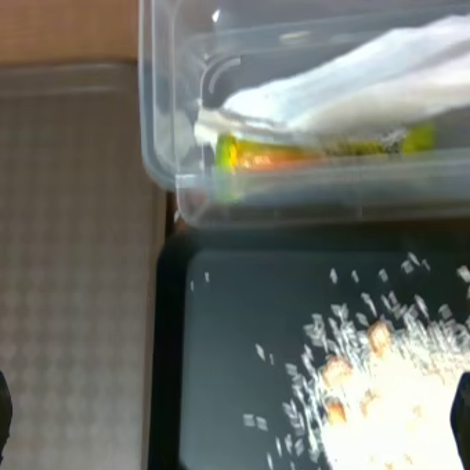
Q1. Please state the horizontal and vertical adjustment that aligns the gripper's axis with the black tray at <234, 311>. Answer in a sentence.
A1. Move 0.2 inches to the right and 3.6 inches down.

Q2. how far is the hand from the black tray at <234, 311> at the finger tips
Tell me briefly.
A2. About 8.0 inches from the black tray at <234, 311>.

